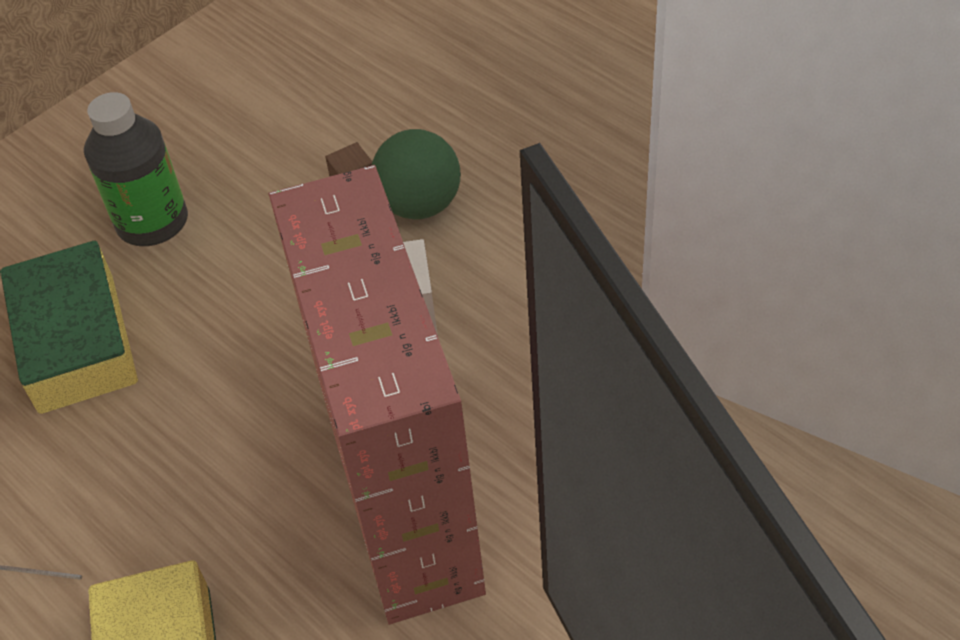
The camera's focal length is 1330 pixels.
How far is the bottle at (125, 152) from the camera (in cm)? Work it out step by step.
True size: about 12.2 cm
Opposite edges: (104, 94), (158, 243)
Size in the image = sqrt((158 - 104)^2 + (243 - 94)^2) = 158 px
Distance = focal length * true size / size in the image = 1330 * 12.2 / 158 = 102.7 cm
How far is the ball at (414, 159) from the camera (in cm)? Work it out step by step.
True size: about 6.4 cm
Opposite edges: (402, 131), (437, 213)
Size in the image = sqrt((437 - 402)^2 + (213 - 131)^2) = 89 px
Distance = focal length * true size / size in the image = 1330 * 6.4 / 89 = 95.6 cm
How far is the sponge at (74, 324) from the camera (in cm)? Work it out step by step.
True size: about 7.4 cm
Opposite edges: (12, 340), (121, 313)
Size in the image = sqrt((121 - 12)^2 + (340 - 313)^2) = 112 px
Distance = focal length * true size / size in the image = 1330 * 7.4 / 112 = 87.9 cm
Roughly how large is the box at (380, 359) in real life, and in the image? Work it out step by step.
True size: about 26.6 cm
Opposite edges: (328, 177), (451, 605)
Size in the image = sqrt((451 - 328)^2 + (605 - 177)^2) = 445 px
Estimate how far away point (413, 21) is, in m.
1.143
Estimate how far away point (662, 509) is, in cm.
45.9
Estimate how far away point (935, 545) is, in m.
0.808
